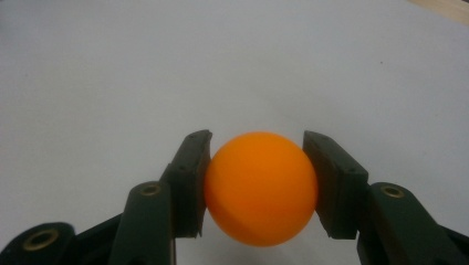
(1) Give your best guess for how wide the small smooth orange ball is. (in meters) A rough figure will do. Number only.
Solution: 0.04
